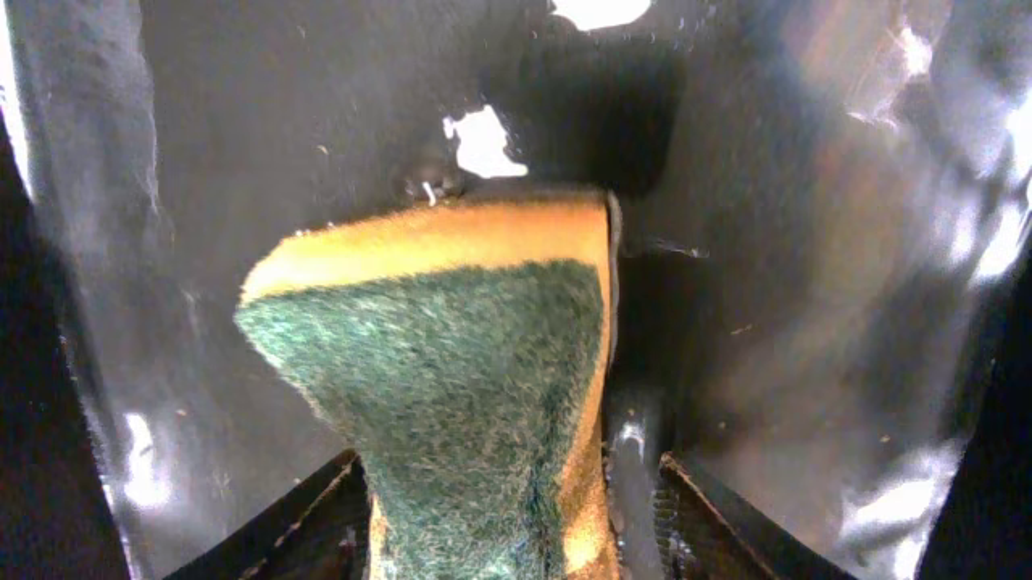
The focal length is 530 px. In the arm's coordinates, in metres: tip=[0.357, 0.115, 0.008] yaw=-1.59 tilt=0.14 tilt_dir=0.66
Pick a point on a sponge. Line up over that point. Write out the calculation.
Sponge: pixel (468, 401)
Spot straight below the gripper: (510, 479)
Offset right in the picture ≈ -0.004 m
Offset up in the picture ≈ 0.024 m
Picture right, in the arm's axes = (cos(yaw), sin(yaw)) = (cos(-1.59), sin(-1.59)) = (-0.019, -1.000)
Picture up, in the arm's axes = (-sin(yaw), cos(yaw)) = (1.000, -0.019)
Move = offset right × picture right + offset up × picture up = -0.004 × (-0.019, -1.000) + 0.024 × (1.000, -0.019) = (0.024, 0.004) m
New position = tip + move = (0.357, 0.115) + (0.024, 0.004) = (0.381, 0.119) m
Length of the move = √(0.024² + 0.004²) = 0.024 m
Lined up before moving (within 0.02 m)? 0.024 ≥ 0.02, so no
